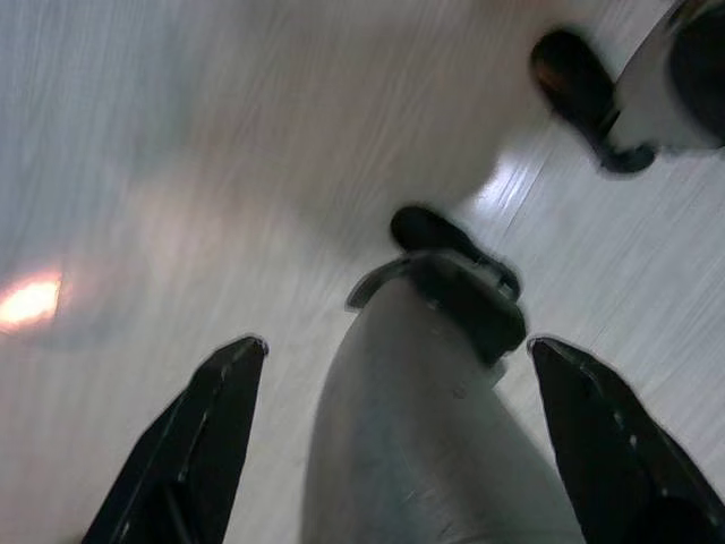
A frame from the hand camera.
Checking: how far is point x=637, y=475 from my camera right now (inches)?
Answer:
2.8 in.
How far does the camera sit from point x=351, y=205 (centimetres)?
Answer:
58.4 cm.
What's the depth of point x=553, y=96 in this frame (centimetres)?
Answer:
49.2 cm.
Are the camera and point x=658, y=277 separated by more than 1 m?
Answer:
No.
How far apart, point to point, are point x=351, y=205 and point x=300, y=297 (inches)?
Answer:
5.6 in.
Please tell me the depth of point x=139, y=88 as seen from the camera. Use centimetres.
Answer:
57.6 cm.
